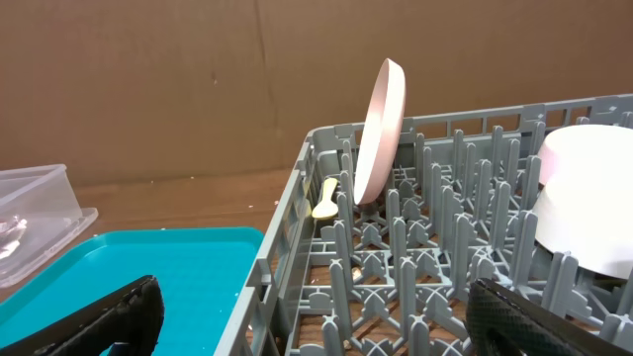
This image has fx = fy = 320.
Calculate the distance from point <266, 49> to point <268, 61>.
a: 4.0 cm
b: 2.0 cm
b

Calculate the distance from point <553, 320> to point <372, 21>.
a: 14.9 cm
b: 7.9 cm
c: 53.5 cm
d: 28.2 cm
c

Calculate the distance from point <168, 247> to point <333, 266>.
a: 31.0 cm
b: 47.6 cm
a

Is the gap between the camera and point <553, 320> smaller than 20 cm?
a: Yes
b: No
a

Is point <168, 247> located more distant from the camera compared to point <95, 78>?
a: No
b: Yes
a

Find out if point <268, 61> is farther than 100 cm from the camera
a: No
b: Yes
a

